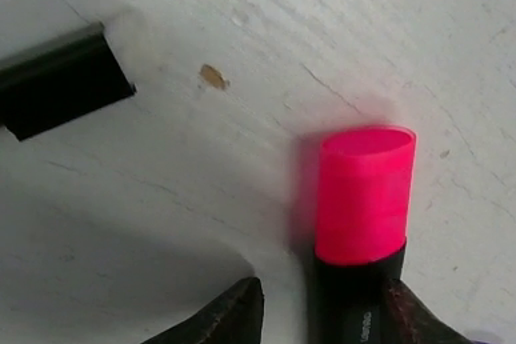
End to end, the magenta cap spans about four centimetres.
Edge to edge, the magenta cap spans two centimetres.
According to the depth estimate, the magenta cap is twelve centimetres from the camera.
